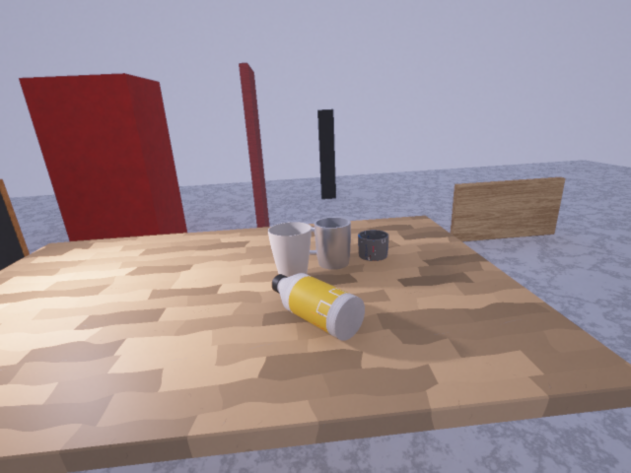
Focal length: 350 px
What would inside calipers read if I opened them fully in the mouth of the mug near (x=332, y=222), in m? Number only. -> 0.064
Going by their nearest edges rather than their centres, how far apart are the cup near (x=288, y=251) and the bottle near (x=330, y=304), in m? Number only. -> 0.026
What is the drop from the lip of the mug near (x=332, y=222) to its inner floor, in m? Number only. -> 0.084
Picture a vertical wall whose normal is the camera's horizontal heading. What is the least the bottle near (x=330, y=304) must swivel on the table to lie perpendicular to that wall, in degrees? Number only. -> 43
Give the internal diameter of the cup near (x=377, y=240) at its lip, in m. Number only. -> 0.058
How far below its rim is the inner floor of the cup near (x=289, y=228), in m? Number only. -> 0.099
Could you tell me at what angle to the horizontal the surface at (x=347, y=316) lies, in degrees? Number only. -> 90
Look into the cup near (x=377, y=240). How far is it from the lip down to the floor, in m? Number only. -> 0.039
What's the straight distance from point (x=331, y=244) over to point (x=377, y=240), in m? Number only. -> 0.097
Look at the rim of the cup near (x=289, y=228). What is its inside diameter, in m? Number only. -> 0.073
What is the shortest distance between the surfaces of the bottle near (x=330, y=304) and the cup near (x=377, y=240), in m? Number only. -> 0.187
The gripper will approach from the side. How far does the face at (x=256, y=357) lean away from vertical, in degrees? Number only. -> 90
